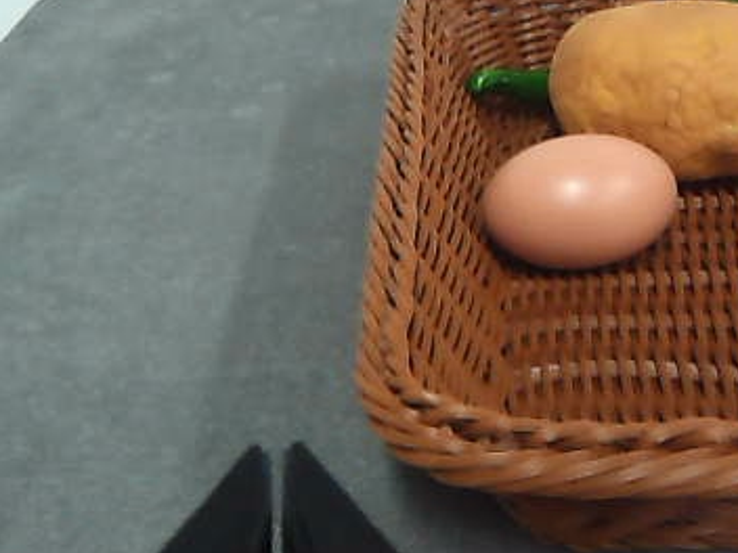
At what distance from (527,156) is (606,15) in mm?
70

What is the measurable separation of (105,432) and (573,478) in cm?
16.3

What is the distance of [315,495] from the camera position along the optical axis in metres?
0.106

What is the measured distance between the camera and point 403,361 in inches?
8.60

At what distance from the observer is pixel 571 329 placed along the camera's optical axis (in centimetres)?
29.9

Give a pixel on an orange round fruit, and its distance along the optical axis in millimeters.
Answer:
(697, 86), 317 millimeters

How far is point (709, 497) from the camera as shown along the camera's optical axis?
0.195 meters

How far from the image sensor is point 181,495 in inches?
10.87

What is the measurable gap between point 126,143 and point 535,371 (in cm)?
26.7

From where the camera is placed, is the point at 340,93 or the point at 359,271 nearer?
the point at 359,271

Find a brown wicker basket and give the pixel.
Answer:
(430,371)

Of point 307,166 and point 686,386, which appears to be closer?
point 686,386

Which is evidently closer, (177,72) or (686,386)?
(686,386)

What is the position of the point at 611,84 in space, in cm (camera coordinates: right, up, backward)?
(8.1, 6.5, -32.9)

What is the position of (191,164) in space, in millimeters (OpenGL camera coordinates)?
(-83, 53, -441)

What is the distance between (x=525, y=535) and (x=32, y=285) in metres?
0.222

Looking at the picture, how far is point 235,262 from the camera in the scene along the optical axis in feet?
1.216

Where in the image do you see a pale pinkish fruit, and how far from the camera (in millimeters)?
(577, 200), 299 millimeters

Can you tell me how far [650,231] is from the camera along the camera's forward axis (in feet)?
1.006

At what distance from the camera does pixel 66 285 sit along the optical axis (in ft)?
1.216
